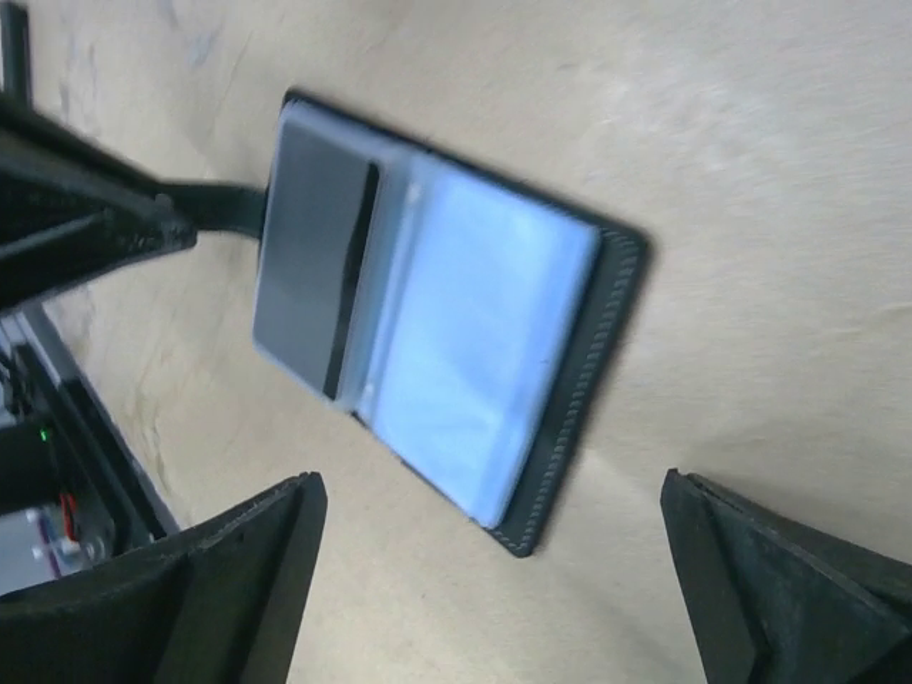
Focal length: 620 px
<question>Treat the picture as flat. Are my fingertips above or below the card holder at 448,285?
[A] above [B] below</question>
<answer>B</answer>
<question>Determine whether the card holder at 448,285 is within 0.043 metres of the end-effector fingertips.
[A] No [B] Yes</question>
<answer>A</answer>
